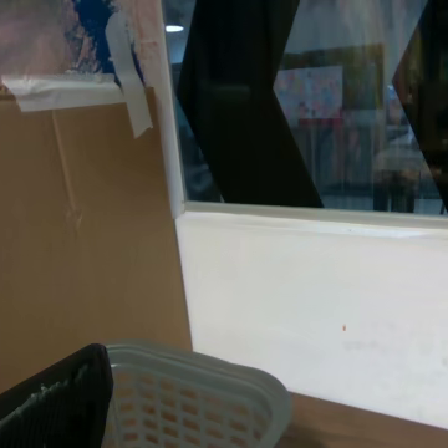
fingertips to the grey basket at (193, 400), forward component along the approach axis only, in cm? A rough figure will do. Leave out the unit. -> 27
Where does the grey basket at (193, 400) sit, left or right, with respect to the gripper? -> left
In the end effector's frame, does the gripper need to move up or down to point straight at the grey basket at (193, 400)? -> down
